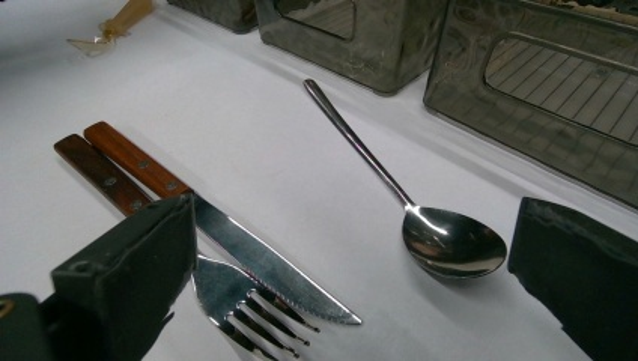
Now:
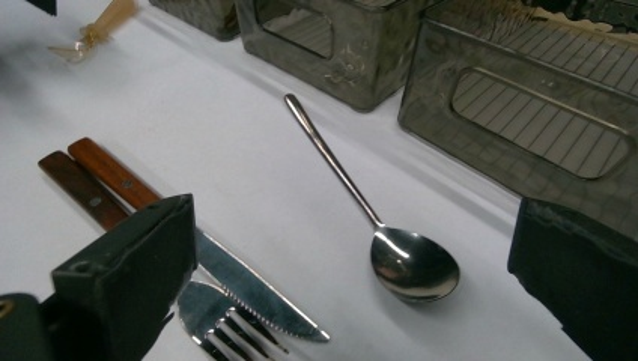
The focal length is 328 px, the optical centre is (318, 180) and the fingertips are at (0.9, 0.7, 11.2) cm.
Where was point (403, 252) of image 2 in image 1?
[439, 229]
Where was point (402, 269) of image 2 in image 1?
[439, 246]
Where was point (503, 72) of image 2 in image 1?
[547, 35]
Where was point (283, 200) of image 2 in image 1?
[306, 181]
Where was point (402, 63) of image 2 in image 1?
[426, 45]
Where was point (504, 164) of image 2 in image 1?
[544, 140]
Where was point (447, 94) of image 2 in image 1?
[480, 66]
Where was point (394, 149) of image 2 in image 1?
[422, 131]
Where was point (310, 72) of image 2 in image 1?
[330, 58]
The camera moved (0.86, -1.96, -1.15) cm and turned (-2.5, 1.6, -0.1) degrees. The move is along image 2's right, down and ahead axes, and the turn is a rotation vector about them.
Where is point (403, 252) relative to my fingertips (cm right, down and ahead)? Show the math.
In image 1: (439, 229)
Lens distortion: small
Without the rotation = (439, 229) rotated by (2.5, -1.6, 0.1) degrees = (428, 214)
Parallax in y = 214 − 252 = -38 px
Pixels from centre = 214 − 180 = 34 px
Depth = (focal length × move down − pixels from centre × move ahead) ÷ parallax = (328 × (-1.96) − 34 × (-1.15)) ÷ (-38) = (-642.88 − (-39.1)) ÷ (-38) = -603.78 ÷ (-38) = 15.9 cm
Right of the camera = (x − centre x) × depth ÷ focal length = (403 − 318) × 15.9 ÷ 328 = 4.1 cm
Down from the camera = (y − centre y) × depth ÷ focal length = (252 − 180) × 15.9 ÷ 328 = 3.5 cm
Offset = (right, down, depth) − fingertips = (4.1, 3.5, 15.9) − (0.9, 0.7, 11.2) = (3.2, 2.8, 4.7) cm
Between the fingers? no
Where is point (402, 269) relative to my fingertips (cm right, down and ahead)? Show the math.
In image 1: (439, 246)
Lens distortion: small
Without the rotation = (439, 246) rotated by (2.5, -1.6, 0.1) degrees = (428, 231)
Parallax in y = 231 − 269 = -38 px
Pixels from centre = 231 − 180 = 51 px
Depth = (focal length × move down − pixels from centre × move ahead) ÷ parallax = (328 × (-1.96) − 51 × (-1.15)) ÷ (-38) = (-642.88 − (-58.65)) ÷ (-38) = -584.23 ÷ (-38) = 15.4 cm
Right of the camera = (x − centre x) × depth ÷ focal length = (402 − 318) × 15.4 ÷ 328 = 3.9 cm
Down from the camera = (y − centre y) × depth ÷ focal length = (269 − 180) × 15.4 ÷ 328 = 4.2 cm
Offset = (right, down, depth) − fingertips = (3.9, 4.2, 15.4) − (0.9, 0.7, 11.2) = (3.0, 3.5, 4.2) cm
Between the fingers? no
